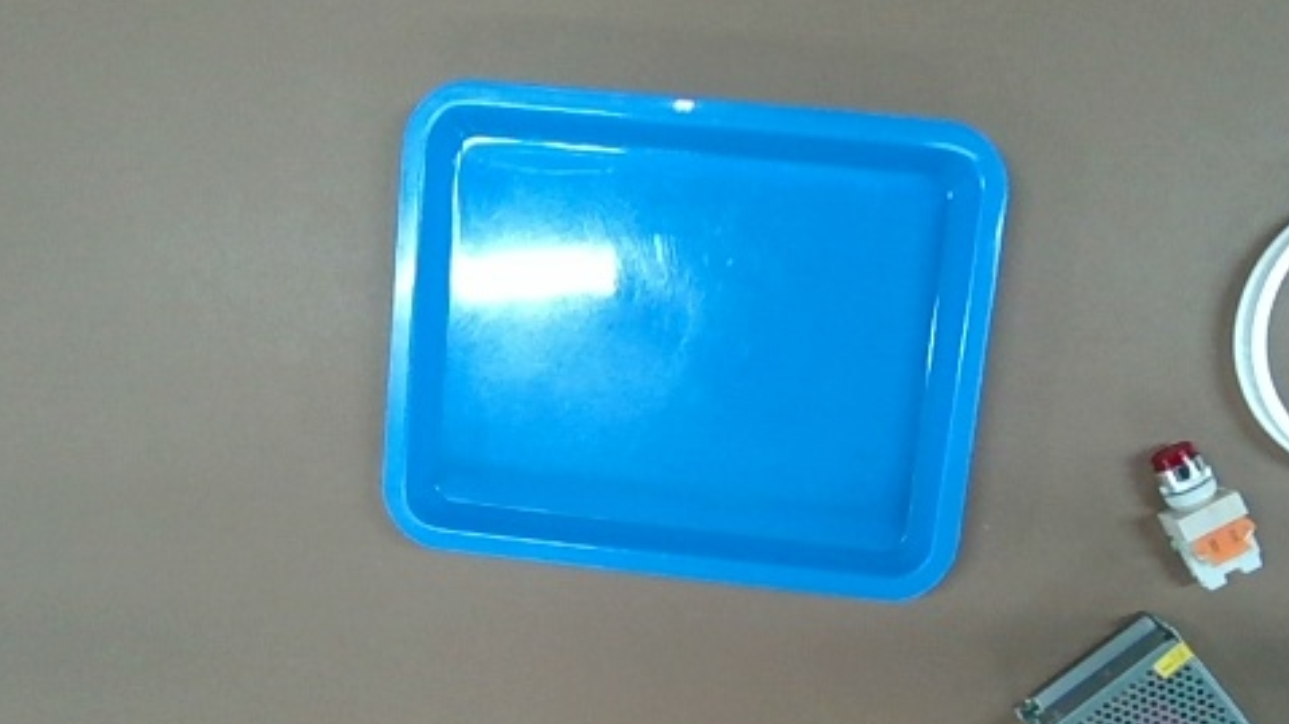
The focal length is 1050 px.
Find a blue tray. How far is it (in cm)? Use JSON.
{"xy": [695, 324], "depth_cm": 60.7}
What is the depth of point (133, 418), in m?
0.64
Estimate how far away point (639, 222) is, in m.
0.60
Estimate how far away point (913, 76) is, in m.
0.58
